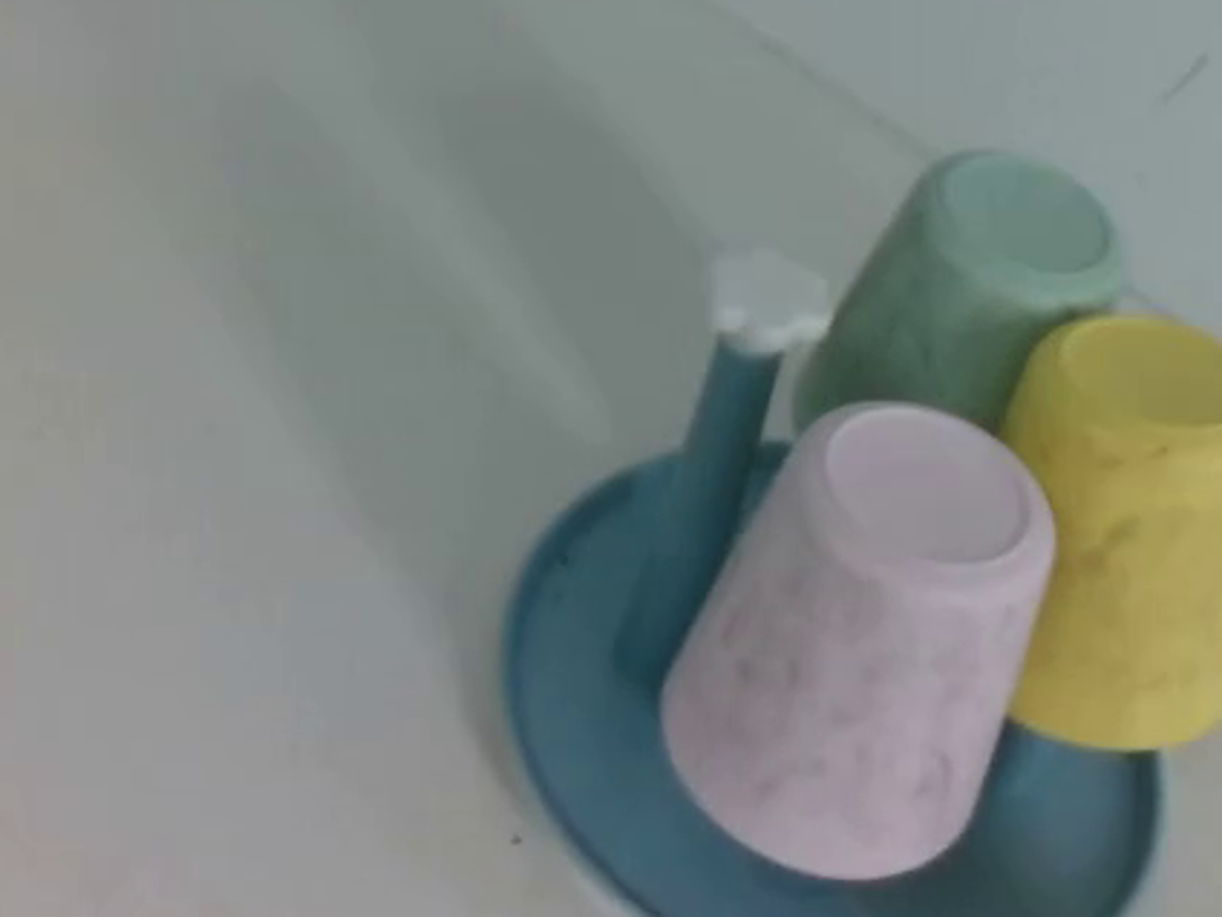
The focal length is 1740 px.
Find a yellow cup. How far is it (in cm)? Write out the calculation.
Location: (1139, 416)
Opposite edges: (1141, 318), (1141, 748)
Size in the image = 748 - 318 = 430 px
Real size ≈ 10.1 cm
Distance from the camera = focal length × real size / size in the image = 1740 × 10.1 / 430 = 40.9 cm
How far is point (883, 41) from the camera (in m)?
0.721
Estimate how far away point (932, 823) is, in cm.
37.3
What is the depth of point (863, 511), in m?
0.338
